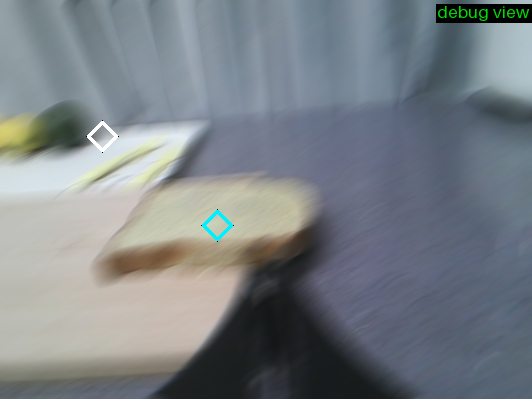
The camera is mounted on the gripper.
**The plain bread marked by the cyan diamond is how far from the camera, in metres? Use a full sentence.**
The camera is separated from the plain bread marked by the cyan diamond by 0.296 m.

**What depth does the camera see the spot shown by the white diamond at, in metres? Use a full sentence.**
Relative to the camera, the spot shown by the white diamond sits at a depth of 0.688 m.

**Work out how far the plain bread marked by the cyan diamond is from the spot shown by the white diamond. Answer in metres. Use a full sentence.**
distance from the plain bread marked by the cyan diamond to the spot shown by the white diamond is roughly 0.471 m

